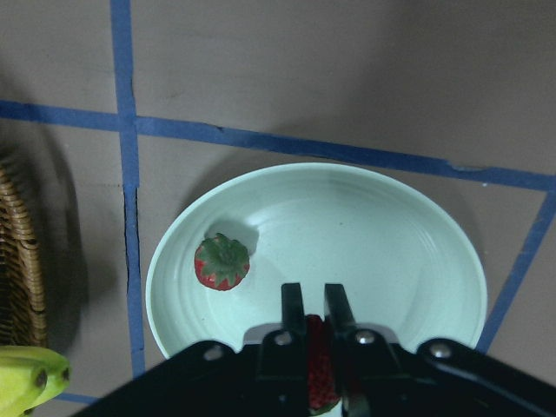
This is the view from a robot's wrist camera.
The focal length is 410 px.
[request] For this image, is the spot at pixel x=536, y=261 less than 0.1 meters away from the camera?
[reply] no
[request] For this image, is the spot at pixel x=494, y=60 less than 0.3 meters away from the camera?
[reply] yes
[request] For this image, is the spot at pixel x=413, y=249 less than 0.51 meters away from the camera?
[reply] yes
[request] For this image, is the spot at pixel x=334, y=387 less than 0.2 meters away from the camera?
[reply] yes
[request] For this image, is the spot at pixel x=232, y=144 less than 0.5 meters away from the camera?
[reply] yes
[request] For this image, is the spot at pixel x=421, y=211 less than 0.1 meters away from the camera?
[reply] no
